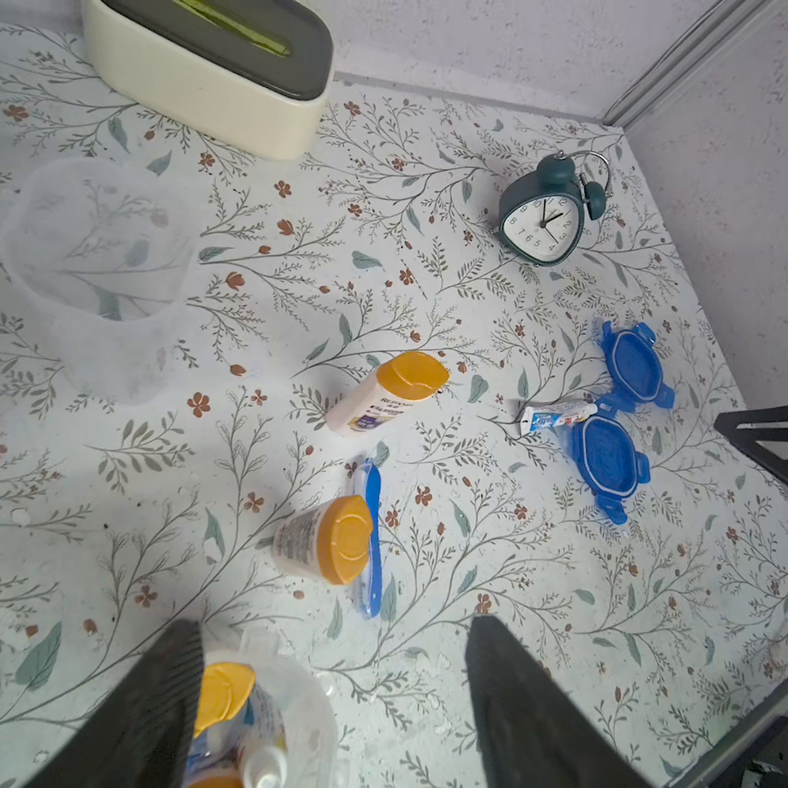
Q1. To get my fingers lined up with the toothpaste tube at (541, 417), which way and how far do I move sideways?
(A) left 19.0cm
(B) right 19.0cm
A1. B

Q2. gripper pushed 60cm where it points... still short of the toothpaste tube at (541, 417)?
(A) Yes
(B) No
A2. B

